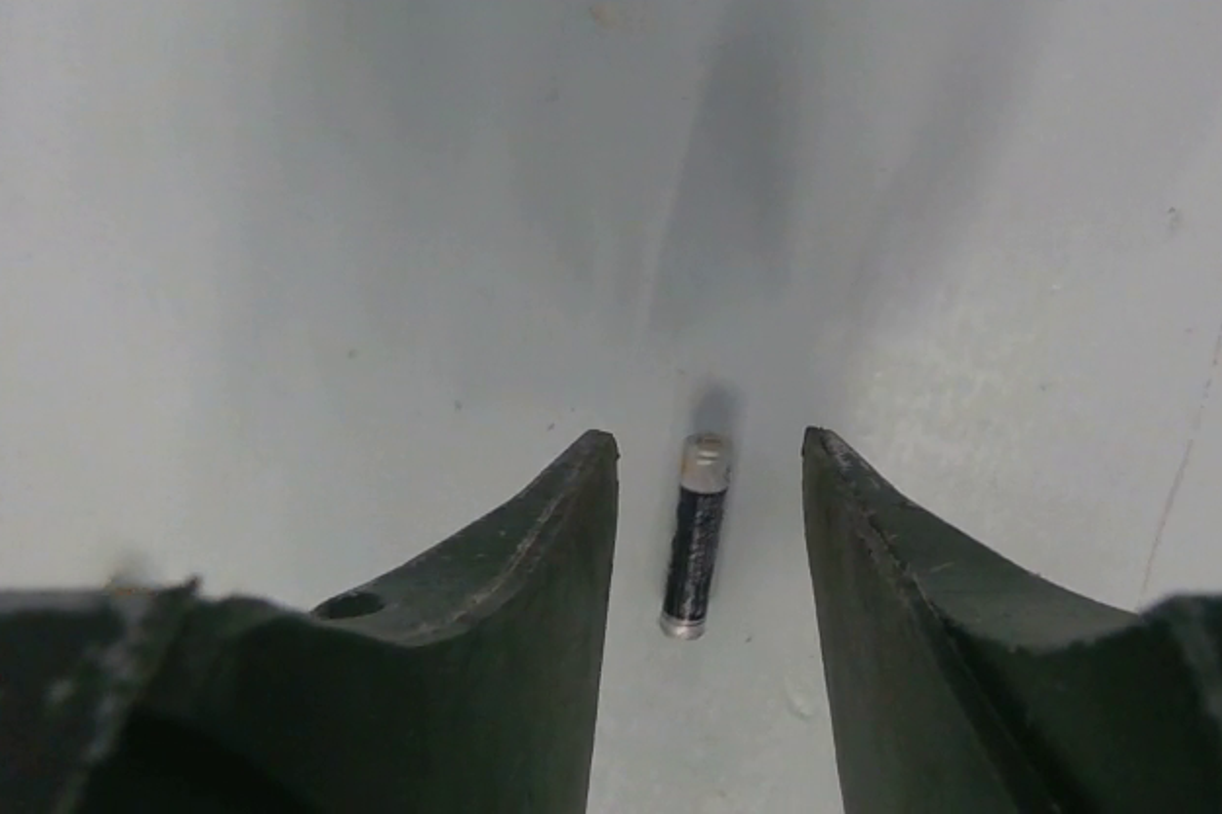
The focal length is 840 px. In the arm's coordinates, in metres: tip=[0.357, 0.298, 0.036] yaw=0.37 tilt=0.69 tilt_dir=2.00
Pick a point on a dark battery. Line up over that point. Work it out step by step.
Dark battery: pixel (707, 451)
Spot straight below the gripper: (714, 413)
Gap right in the picture ≈ -0.001 m
Gap up in the picture ≈ -0.008 m
Picture right, in the arm's axes = (cos(yaw), sin(yaw)) = (cos(0.37), sin(0.37)) = (0.932, 0.362)
Picture up, in the arm's axes = (-sin(yaw), cos(yaw)) = (-0.362, 0.932)
Move = gap right × picture right + gap up × picture up = -0.001 × (0.932, 0.362) + (-0.008) × (-0.362, 0.932) = (0.002, -0.008) m
Target = tip + move = (0.357, 0.298) + (0.002, -0.008) = (0.359, 0.290) m
Distance to move = √(0.002² + (-0.008)²) = 0.008 m
Already lined up (within 0.02 m)? 0.008 < 0.02, so yes
